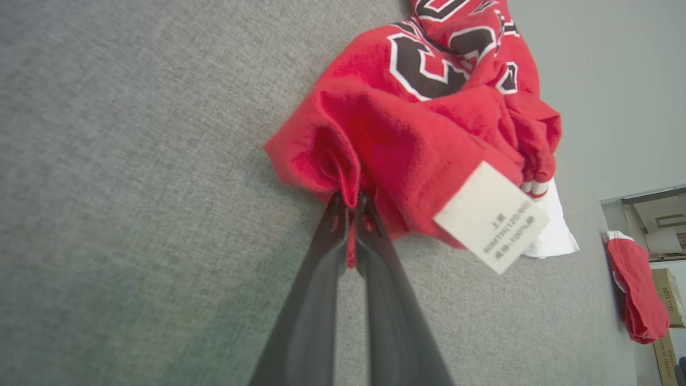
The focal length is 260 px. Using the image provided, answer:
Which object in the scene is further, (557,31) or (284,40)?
(557,31)

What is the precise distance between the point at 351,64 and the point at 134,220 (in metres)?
0.105

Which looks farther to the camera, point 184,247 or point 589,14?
point 589,14

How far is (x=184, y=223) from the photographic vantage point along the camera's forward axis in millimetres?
84

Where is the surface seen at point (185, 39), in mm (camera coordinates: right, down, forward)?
(-57, -53, 93)

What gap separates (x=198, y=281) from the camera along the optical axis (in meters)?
0.084

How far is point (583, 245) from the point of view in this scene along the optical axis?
30.5 centimetres

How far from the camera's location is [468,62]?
0.153 m

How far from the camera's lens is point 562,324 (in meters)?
0.223

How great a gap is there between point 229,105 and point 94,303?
0.244ft

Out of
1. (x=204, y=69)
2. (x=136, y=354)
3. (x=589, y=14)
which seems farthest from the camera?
(x=589, y=14)

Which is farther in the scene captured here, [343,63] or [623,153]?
[623,153]

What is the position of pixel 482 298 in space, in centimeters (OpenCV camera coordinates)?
(8.8, 7.1, 16.2)

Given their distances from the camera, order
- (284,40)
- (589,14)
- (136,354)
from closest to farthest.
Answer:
(136,354) < (284,40) < (589,14)

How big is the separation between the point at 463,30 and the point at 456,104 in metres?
0.064

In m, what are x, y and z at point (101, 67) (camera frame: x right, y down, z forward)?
(-0.075, -0.036, 0.078)

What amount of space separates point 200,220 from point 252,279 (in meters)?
0.027

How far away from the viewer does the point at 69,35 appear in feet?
0.242

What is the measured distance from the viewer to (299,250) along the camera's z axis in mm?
103

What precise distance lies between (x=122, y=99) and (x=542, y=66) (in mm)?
809

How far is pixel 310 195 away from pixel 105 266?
0.226 ft

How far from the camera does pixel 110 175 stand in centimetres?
7.5

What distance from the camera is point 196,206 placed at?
86 mm
